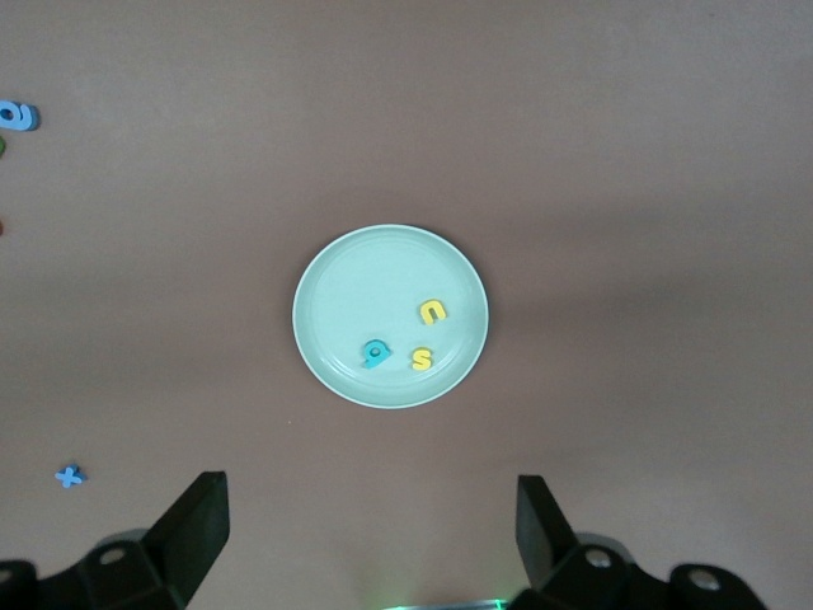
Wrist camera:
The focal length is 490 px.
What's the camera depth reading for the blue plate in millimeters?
517
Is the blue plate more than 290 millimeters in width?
nope
